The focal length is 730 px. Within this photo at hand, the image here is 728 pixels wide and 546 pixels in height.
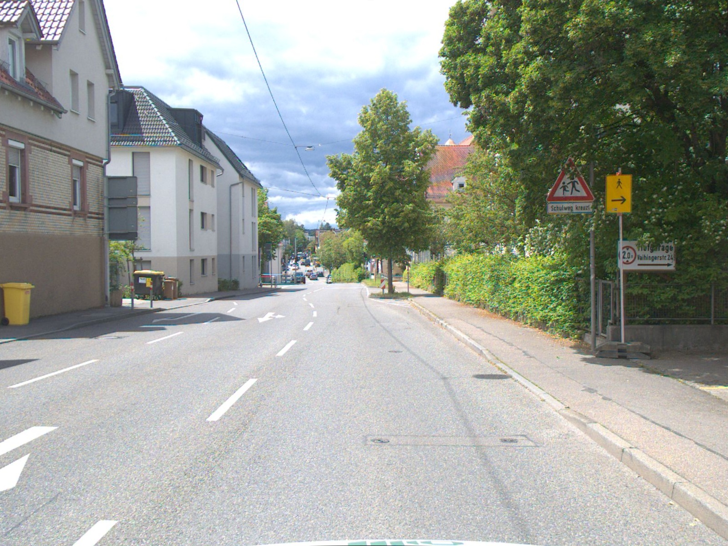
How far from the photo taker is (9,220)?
20.2 meters

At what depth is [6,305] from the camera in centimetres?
1958

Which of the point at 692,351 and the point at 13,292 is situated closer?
the point at 692,351

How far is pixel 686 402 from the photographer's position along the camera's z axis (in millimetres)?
8162

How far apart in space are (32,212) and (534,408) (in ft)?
58.8

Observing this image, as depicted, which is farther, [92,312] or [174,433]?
[92,312]

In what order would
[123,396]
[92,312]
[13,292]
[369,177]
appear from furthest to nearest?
[369,177] > [92,312] > [13,292] > [123,396]

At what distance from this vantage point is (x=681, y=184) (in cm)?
1237

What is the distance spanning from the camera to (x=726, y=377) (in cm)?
996

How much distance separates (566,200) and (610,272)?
235 centimetres

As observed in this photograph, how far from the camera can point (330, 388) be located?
31.9ft

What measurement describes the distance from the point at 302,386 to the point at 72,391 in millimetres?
2922

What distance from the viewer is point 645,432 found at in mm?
6573

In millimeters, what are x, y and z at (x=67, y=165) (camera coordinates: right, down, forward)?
(-9722, -3356, 24101)

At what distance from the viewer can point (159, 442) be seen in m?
6.52

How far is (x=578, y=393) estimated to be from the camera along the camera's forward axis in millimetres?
8948

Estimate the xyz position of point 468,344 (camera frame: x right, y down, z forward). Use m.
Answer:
(2.20, 1.44, 15.49)

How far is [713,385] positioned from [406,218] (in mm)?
30782

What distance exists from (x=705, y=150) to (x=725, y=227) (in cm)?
318

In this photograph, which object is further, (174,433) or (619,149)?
(619,149)

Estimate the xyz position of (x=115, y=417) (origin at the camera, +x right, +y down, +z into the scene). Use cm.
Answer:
(-259, 143, 769)

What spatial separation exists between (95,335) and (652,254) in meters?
12.9

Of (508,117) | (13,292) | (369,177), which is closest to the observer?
(508,117)
